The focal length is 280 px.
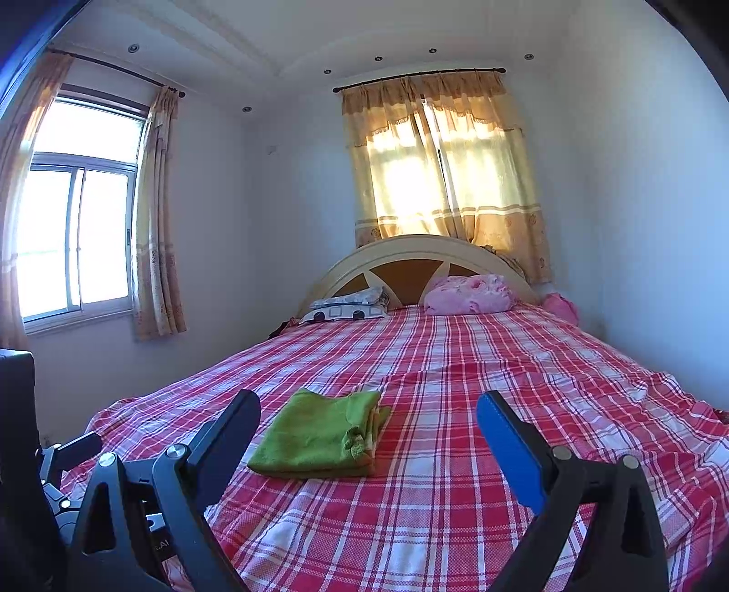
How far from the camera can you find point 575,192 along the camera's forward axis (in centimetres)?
165.4

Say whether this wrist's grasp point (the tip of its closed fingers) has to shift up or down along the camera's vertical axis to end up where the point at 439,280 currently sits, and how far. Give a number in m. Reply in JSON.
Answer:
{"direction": "up", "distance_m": 0.277}

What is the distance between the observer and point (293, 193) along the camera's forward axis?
2281mm

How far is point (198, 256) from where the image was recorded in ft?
5.927

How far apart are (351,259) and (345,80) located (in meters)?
1.790

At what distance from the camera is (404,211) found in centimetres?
204.8

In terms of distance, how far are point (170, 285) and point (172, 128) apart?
123.0 cm

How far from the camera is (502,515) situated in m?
0.241

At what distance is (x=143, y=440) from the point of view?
1.463ft

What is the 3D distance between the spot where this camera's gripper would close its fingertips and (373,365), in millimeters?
782

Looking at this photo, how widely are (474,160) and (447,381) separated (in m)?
1.895

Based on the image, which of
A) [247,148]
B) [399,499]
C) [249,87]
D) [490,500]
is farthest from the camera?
[247,148]

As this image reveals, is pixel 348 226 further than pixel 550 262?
Yes

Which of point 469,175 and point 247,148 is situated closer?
point 469,175

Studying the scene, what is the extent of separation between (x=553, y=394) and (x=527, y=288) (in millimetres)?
1554

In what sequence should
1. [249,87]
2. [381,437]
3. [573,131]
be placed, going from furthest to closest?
[249,87]
[573,131]
[381,437]

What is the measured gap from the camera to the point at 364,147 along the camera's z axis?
2009 millimetres

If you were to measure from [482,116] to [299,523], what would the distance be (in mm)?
2593

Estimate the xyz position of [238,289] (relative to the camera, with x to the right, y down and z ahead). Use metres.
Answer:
(-1.102, -0.204, 2.227)

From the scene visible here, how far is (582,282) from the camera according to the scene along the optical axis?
175.1cm

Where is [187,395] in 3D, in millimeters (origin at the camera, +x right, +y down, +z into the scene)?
(-577, 265, 734)

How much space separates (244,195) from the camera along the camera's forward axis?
2.332 m

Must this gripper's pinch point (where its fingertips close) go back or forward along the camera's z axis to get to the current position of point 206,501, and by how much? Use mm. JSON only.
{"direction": "back", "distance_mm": 67}

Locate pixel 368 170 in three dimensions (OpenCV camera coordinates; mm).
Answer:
(11, -1142, 2037)

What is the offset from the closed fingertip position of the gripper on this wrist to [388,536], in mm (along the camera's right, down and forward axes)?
(24, 225, 120)

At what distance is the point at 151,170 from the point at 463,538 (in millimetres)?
2210
